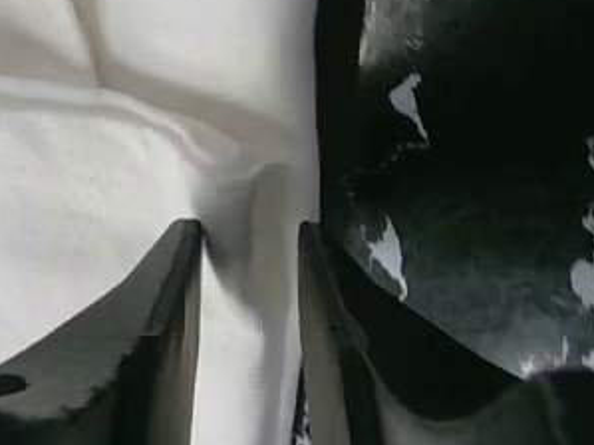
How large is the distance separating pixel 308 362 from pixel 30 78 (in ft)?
0.252

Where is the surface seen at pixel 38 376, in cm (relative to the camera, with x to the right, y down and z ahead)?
(-2.5, 1.5, 7.7)

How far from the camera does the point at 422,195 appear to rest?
146mm

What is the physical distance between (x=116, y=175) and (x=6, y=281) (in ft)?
0.171

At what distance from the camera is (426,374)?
8.0 cm

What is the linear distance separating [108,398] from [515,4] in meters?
0.085

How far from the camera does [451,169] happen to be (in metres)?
0.139

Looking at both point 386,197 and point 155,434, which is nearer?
point 155,434

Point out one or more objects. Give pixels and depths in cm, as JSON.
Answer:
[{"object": "white cloth", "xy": [10, 189], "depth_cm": 16.5}]

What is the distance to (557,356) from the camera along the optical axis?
150 millimetres

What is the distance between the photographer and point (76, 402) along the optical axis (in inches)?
2.66

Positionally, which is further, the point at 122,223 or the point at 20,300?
the point at 20,300

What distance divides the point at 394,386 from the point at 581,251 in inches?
2.88

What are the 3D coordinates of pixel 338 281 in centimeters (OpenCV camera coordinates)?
(0.6, 0.8, 11.3)

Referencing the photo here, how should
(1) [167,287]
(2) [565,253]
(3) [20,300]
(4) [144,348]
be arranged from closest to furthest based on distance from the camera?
1. (4) [144,348]
2. (1) [167,287]
3. (2) [565,253]
4. (3) [20,300]

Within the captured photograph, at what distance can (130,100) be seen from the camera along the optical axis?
144 mm

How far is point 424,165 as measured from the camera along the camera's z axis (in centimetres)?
14.2

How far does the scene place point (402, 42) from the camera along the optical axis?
13.1 cm
